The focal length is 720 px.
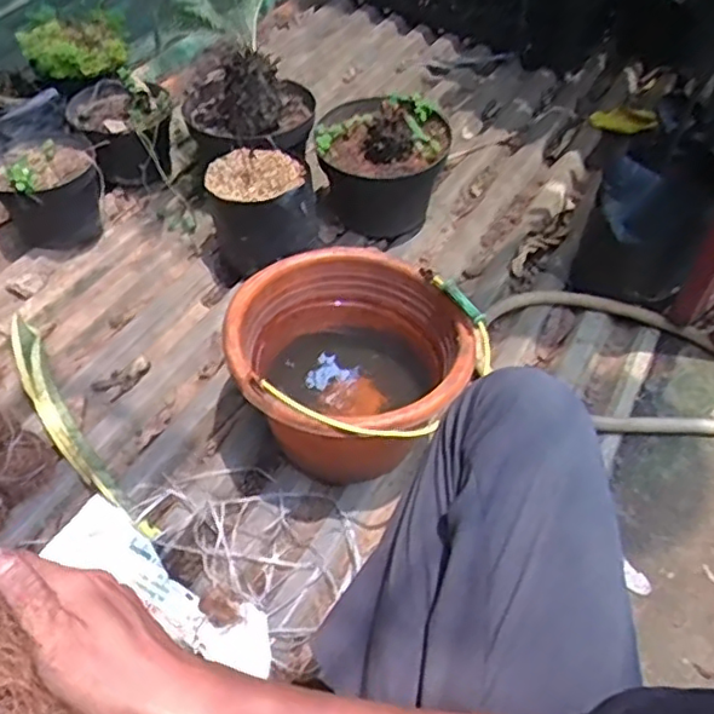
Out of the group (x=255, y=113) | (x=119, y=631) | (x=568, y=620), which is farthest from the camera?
(x=255, y=113)

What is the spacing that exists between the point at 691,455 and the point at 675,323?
237mm

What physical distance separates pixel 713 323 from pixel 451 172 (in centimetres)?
51.3

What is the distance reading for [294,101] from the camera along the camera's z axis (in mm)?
1228

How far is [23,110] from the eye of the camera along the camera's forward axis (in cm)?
121.5

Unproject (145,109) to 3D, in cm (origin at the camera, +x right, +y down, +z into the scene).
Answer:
(-36.8, -43.2, 125.6)

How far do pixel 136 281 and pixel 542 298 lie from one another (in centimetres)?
63.8

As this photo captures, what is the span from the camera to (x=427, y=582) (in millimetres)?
546

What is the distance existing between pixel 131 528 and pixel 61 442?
164mm

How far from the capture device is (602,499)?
0.53m

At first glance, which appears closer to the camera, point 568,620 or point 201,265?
point 568,620

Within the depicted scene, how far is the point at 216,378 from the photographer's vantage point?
1001 mm

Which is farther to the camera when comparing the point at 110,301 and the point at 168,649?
the point at 110,301

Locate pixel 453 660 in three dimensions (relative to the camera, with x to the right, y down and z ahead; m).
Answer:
(0.069, 0.218, 0.517)

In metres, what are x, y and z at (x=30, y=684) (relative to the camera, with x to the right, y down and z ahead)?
(-0.163, 0.164, 0.361)

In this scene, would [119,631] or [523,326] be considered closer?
[119,631]

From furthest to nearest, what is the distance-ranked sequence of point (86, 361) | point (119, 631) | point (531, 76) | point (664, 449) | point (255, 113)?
point (531, 76) > point (255, 113) > point (86, 361) > point (664, 449) > point (119, 631)

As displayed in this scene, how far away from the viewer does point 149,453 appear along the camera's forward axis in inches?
35.97

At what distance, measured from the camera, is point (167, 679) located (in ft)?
1.24

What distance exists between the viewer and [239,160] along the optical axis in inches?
41.89

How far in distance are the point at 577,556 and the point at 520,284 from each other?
71.2 cm

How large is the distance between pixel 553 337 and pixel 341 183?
0.41 m

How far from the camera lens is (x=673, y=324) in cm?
108.4
